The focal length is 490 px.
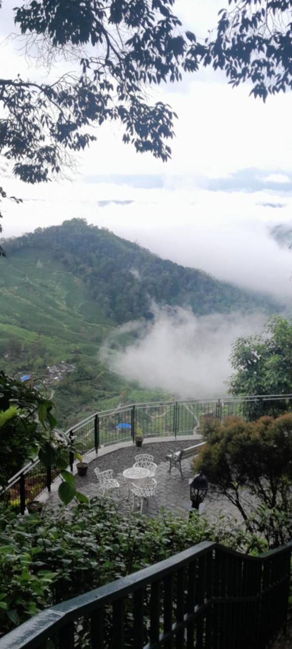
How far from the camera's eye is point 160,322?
116 ft

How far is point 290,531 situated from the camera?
16.6ft

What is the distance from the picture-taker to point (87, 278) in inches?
1227

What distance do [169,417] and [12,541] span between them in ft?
36.6

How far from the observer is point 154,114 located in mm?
6687

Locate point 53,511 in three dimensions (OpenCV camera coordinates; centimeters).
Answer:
(-60, 122, 313)

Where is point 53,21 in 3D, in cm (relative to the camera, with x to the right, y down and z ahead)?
(-101, -330, 569)

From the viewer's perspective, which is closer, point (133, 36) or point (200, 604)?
point (200, 604)

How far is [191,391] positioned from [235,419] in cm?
1951

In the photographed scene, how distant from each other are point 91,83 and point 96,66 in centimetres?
25

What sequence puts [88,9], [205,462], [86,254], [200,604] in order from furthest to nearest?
1. [86,254]
2. [205,462]
3. [88,9]
4. [200,604]

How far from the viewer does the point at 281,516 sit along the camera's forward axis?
15.8ft

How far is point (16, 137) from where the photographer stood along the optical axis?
6.47 meters

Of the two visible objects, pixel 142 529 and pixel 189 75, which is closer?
pixel 142 529

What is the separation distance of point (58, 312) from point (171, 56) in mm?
30584

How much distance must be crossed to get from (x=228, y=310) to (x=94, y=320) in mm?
9868

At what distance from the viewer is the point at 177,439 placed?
12.7 metres

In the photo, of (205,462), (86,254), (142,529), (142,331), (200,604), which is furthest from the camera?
(142,331)

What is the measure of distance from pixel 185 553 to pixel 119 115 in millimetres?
6132

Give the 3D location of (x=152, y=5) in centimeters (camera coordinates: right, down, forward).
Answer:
(7, -351, 575)

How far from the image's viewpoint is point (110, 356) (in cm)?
3423

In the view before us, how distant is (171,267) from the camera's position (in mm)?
32435

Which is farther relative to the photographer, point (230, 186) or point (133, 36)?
point (230, 186)
